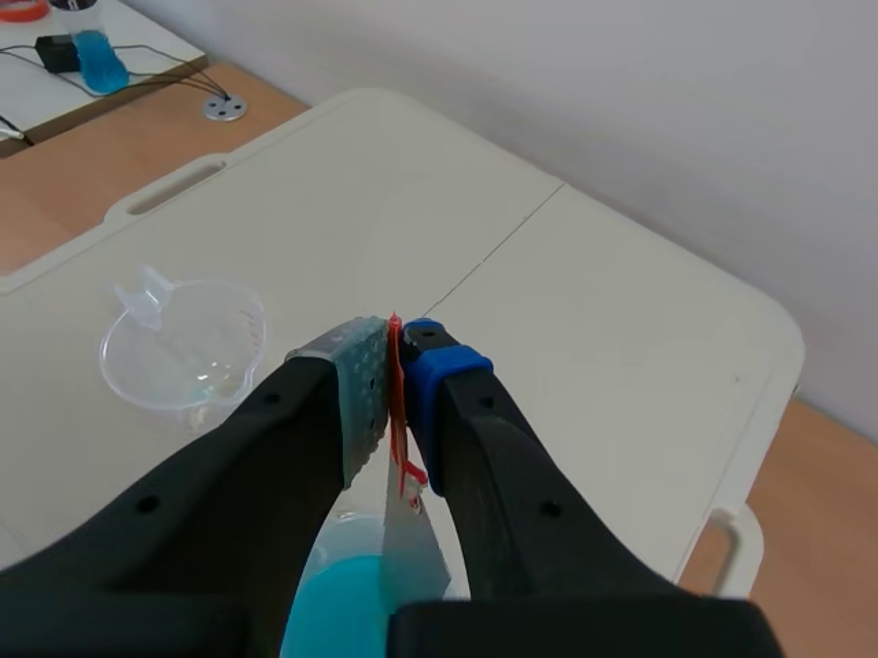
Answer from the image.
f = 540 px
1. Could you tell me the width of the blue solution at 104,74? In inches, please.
about 2.3 inches
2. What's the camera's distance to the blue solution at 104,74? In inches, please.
about 34.5 inches
